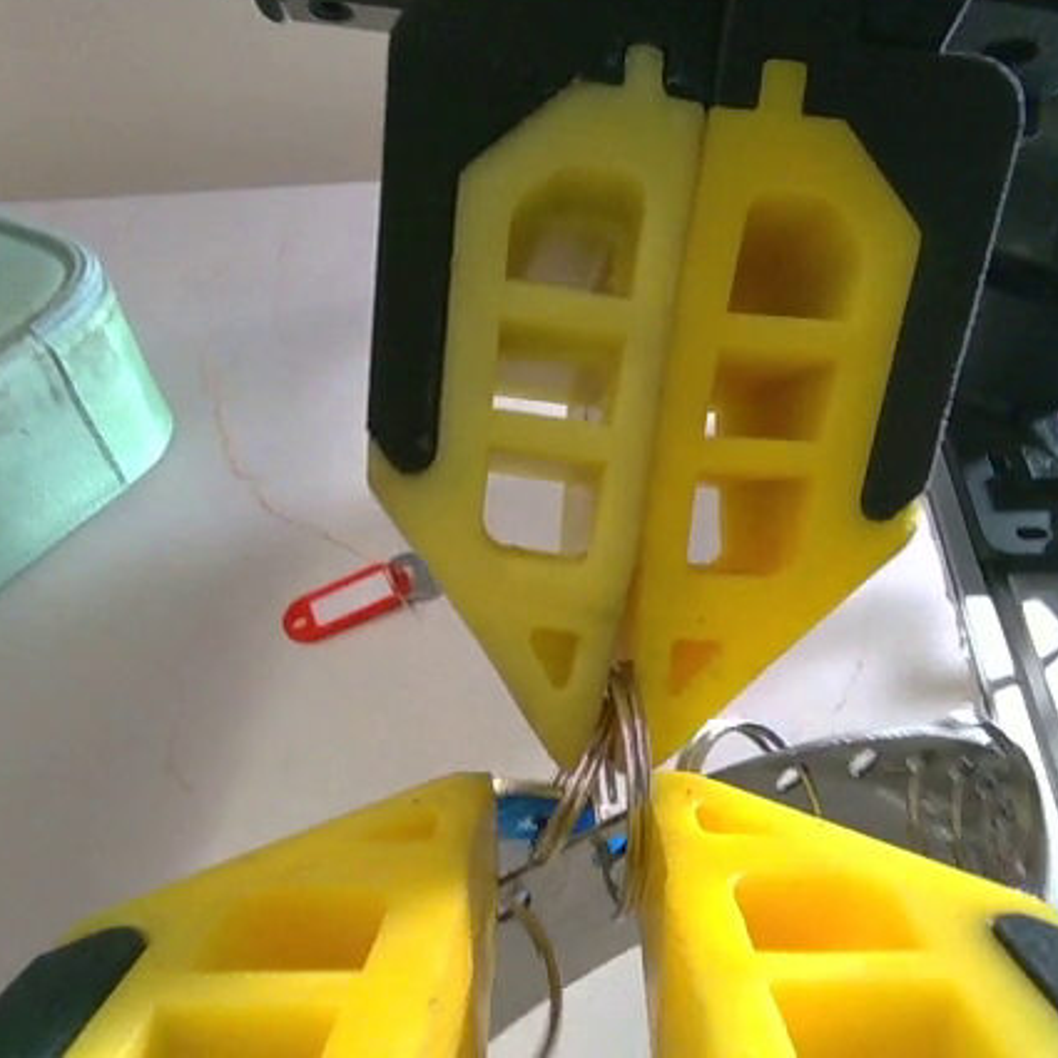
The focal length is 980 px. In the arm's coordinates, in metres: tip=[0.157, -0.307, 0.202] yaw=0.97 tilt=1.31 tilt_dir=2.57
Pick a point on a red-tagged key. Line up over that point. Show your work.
Red-tagged key: pixel (374, 591)
Spot straight below the gripper: (565, 823)
Gap right in the image ≈ -0.091 m
Gap up in the image ≈ 0.198 m
Image right, in the arm's axes = (cos(yaw), sin(yaw)) = (cos(0.97), sin(0.97)) = (0.565, 0.825)
Image up, in the arm's axes = (-sin(yaw), cos(yaw)) = (-0.825, 0.565)
Move = gap right · image right + gap up · image up = -0.091 · (0.565, 0.825) + 0.198 · (-0.825, 0.565) = (-0.215, 0.037) m
Goal = tip + move = (0.157, -0.307) + (-0.215, 0.037) = (-0.058, -0.270) m
Length of the move = √((-0.215)² + 0.037²) = 0.218 m
Lined up to begin with (within 0.02 m)? 0.218 ≥ 0.02, so no
